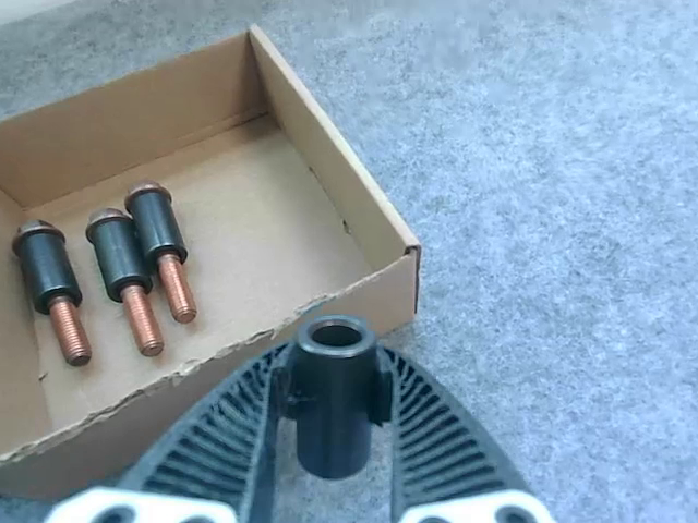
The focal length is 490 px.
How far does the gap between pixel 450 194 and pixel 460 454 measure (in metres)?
0.16

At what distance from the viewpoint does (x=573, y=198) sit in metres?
0.23

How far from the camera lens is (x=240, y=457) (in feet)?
0.29

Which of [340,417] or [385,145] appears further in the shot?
[385,145]

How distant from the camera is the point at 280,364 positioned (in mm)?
116

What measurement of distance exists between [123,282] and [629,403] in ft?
0.66

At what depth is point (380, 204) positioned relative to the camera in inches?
6.71

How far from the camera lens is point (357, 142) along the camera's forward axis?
0.26m

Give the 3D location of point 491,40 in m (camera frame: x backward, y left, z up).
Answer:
(-0.299, -0.078, 0.134)

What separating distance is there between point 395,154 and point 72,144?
0.515ft

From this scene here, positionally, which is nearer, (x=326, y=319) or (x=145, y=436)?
(x=326, y=319)

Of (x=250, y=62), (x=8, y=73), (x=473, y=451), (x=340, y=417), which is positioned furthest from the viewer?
(x=8, y=73)

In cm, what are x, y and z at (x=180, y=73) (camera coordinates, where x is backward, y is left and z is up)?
(-23.7, 8.7, 9.0)

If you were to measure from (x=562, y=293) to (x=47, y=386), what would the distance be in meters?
0.21

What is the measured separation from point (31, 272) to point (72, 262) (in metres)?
0.02

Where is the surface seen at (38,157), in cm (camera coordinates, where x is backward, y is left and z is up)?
(-23.4, 15.3, 5.0)

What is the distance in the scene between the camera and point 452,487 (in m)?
0.08

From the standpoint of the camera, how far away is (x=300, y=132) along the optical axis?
23.3 cm

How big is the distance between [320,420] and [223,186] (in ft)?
0.53

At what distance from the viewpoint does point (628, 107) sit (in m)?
0.26

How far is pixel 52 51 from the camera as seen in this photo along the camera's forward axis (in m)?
0.33

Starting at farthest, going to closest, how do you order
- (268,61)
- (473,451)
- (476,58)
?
(476,58) → (268,61) → (473,451)
